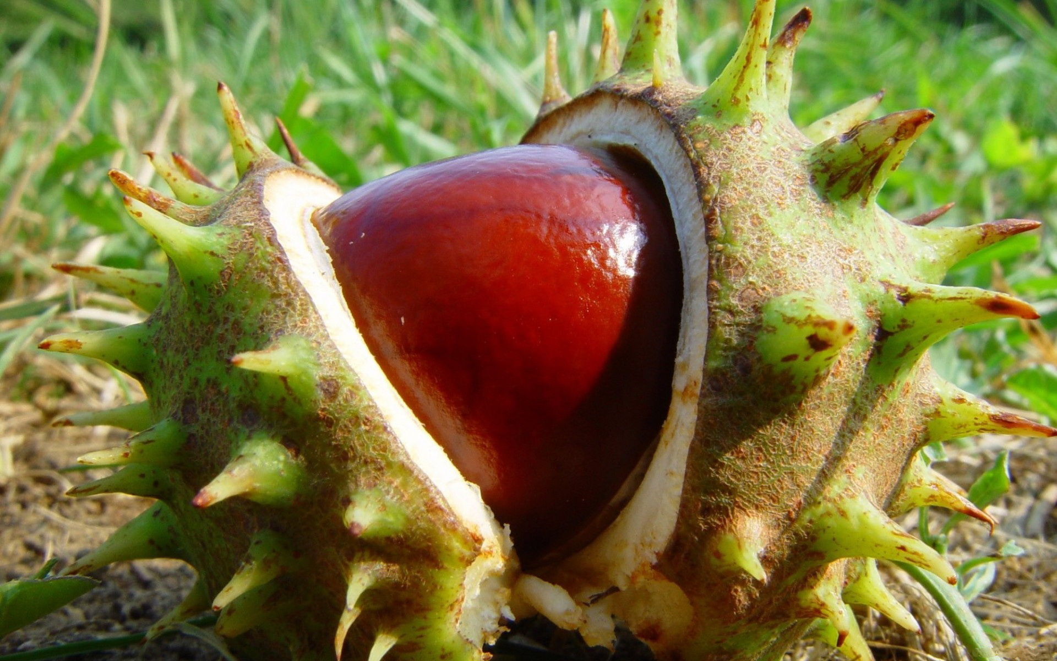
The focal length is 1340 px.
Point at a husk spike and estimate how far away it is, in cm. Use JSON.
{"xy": [937, 317], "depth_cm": 10.6}
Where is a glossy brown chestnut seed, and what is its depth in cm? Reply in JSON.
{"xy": [521, 319], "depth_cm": 11.1}
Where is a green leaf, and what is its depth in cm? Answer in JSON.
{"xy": [985, 489], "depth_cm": 13.7}
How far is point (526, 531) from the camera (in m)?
0.115
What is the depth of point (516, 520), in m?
0.114
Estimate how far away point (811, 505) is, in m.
0.107
